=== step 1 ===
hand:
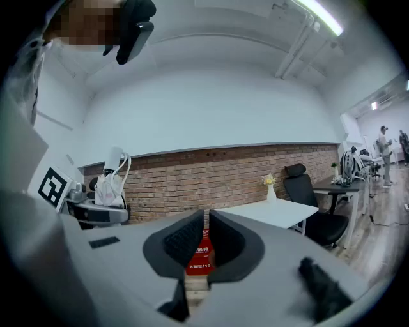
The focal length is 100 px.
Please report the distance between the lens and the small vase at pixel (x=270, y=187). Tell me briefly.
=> Looks like 937 mm.
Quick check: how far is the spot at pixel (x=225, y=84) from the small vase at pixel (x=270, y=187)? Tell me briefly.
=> Approximately 1425 mm.
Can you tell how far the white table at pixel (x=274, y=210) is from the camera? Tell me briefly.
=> Somewhere near 715 mm.
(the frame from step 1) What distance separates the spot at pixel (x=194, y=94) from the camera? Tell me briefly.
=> Roughly 1053 mm.
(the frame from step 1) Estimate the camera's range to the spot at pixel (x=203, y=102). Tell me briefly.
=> About 1045 mm from the camera.
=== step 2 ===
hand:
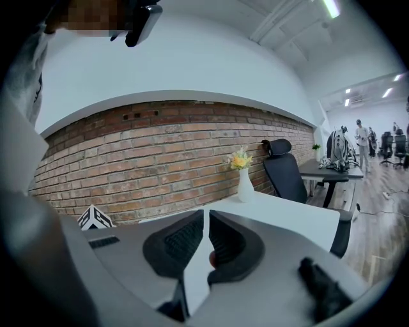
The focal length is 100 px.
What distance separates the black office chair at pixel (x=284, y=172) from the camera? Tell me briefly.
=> Approximately 663 mm.
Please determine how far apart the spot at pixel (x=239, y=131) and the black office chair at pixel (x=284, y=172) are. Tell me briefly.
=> Looks like 501 mm.
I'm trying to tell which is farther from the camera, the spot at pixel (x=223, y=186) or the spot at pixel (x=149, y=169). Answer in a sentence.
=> The spot at pixel (x=223, y=186) is farther.
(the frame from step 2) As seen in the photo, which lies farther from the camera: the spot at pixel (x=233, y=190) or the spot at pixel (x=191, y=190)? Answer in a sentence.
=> It's the spot at pixel (x=233, y=190).
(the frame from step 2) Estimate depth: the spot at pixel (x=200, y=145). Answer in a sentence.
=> It's roughly 618 mm from the lens.
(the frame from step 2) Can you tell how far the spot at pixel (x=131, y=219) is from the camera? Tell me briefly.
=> Estimated at 455 mm.
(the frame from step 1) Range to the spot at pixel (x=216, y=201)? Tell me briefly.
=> Approximately 1044 mm.
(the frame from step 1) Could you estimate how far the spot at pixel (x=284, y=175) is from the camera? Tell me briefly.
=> Somewhere near 1111 mm.
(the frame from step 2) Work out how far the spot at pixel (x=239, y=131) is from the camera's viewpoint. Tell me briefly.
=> 730 mm, roughly.
